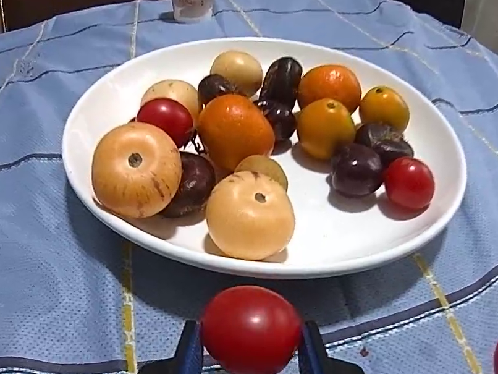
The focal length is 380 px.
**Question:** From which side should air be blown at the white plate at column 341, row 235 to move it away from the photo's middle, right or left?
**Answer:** left

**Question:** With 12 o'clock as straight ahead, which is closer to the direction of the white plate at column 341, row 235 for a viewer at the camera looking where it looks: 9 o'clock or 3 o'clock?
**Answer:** 3 o'clock

